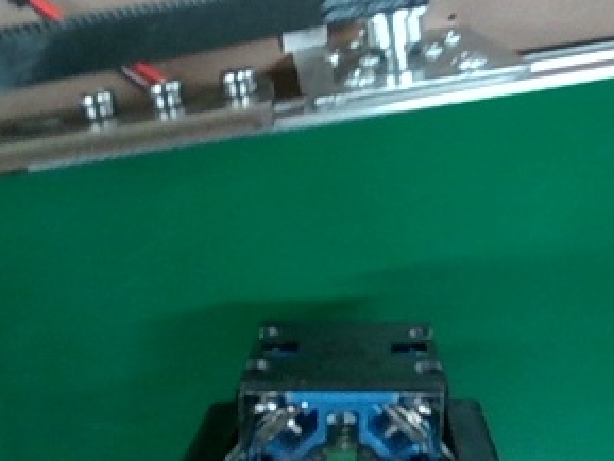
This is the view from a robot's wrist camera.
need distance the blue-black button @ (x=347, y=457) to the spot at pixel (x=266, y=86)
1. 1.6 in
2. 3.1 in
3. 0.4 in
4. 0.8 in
2. 3.1 in

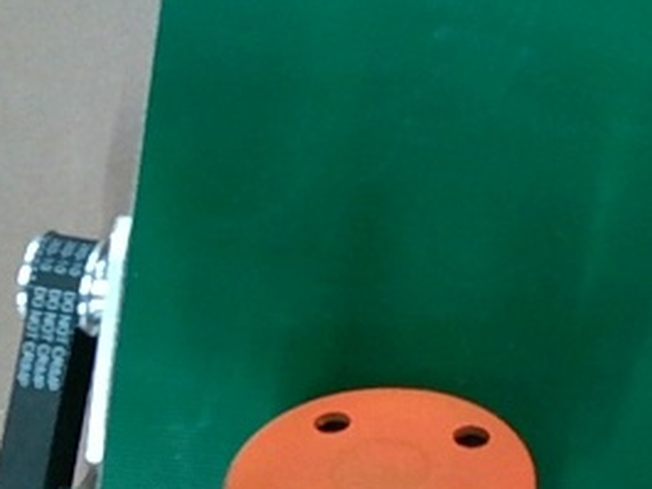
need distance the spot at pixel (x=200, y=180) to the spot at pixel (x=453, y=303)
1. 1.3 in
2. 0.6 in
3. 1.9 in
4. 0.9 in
3. 1.9 in

